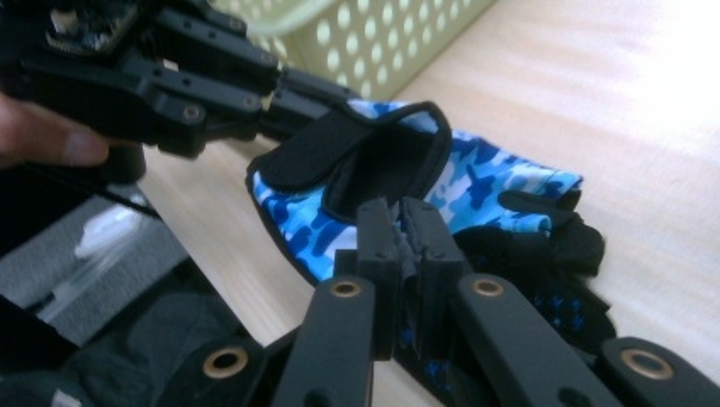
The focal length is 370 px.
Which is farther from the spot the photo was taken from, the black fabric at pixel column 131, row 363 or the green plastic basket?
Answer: The black fabric
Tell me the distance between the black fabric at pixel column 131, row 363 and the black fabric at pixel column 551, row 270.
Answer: 32 cm
